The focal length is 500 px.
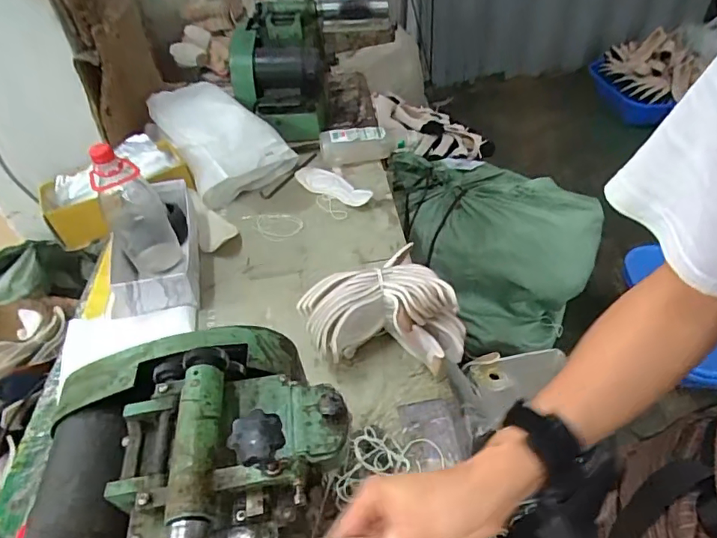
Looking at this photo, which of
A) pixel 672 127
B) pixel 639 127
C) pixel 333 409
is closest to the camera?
pixel 672 127

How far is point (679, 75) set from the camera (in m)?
2.291

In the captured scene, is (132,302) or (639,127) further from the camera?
(639,127)

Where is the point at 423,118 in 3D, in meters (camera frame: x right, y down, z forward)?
(0.236, -0.542, 1.770)

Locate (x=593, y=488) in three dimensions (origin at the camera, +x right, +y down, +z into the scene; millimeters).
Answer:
(164, 153, 337)

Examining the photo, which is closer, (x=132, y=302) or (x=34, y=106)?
(x=132, y=302)

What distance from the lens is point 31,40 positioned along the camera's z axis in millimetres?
1000

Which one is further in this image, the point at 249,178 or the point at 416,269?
the point at 249,178

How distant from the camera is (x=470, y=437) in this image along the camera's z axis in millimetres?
935

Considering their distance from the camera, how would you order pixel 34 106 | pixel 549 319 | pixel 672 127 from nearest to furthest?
pixel 672 127
pixel 34 106
pixel 549 319

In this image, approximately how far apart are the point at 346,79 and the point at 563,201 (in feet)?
2.368

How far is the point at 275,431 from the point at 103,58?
1052 millimetres

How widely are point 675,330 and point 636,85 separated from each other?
95.33 inches

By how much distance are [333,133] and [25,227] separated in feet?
2.654

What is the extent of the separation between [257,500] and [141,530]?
98 mm

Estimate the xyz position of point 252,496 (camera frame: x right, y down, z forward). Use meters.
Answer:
(-0.086, 0.184, 0.408)

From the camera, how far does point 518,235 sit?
3.986 feet

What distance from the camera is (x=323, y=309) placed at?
727 mm

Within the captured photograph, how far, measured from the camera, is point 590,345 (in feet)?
1.191

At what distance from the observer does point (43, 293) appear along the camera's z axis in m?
1.211

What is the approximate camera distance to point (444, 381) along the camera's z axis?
0.742 metres

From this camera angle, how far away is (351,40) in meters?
1.260

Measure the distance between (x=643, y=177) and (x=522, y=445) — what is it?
20.4 centimetres
